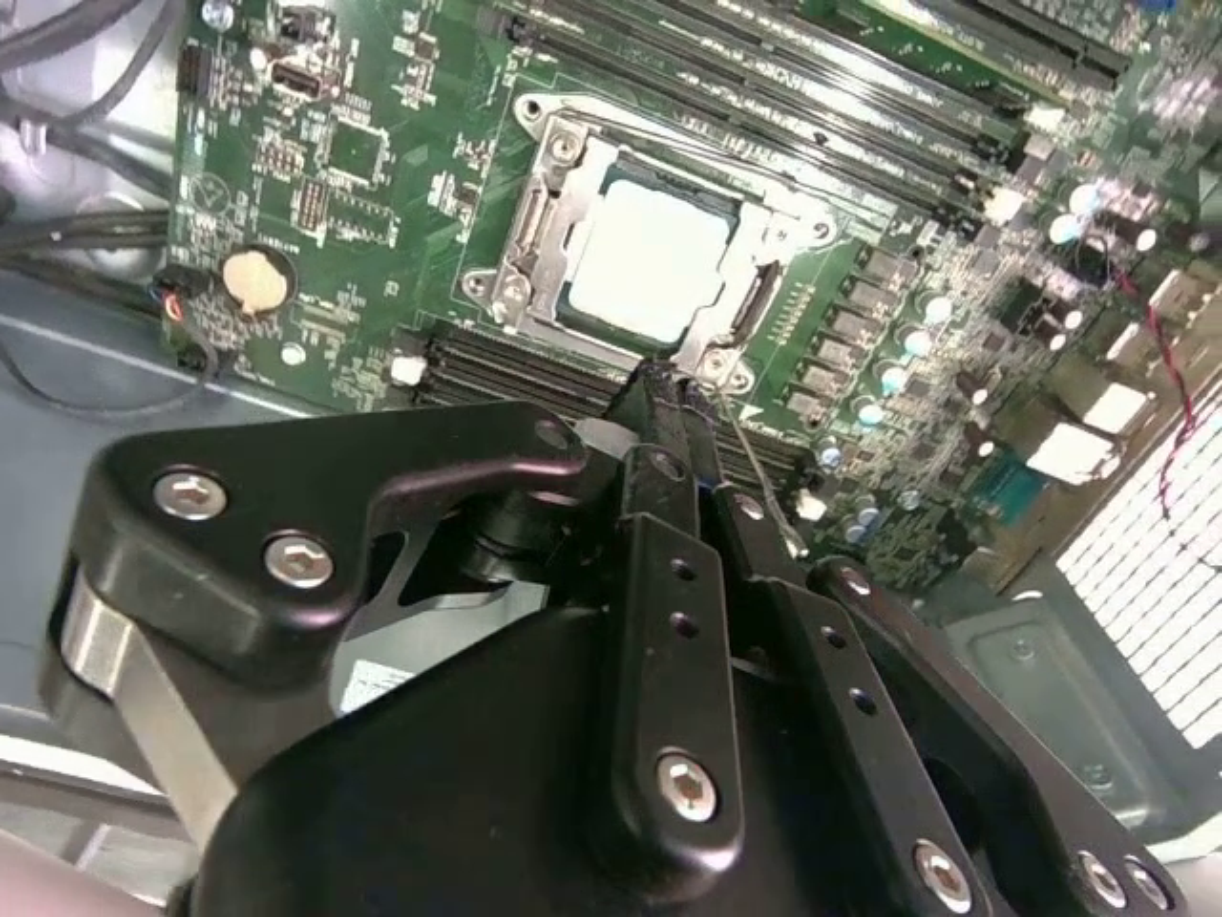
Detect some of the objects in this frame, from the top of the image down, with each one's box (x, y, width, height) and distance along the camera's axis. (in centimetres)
- green motherboard: [170, 0, 1052, 586]; 23.4 cm
- black memory slot: [554, 0, 408, 193]; 22.1 cm
- black memory slot: [651, 0, 353, 157]; 21.2 cm
- black memory slot: [920, 0, 208, 92]; 19.6 cm
- black cable: [53, 0, 132, 128]; 23.2 cm
- black cable: [0, 88, 172, 111]; 24.1 cm
- black cable: [0, 233, 166, 25]; 24.7 cm
- black cable: [0, 254, 162, 67]; 26.1 cm
- red wire: [1117, 273, 105, 300]; 22.0 cm
- black cable: [0, 321, 221, 101]; 22.1 cm

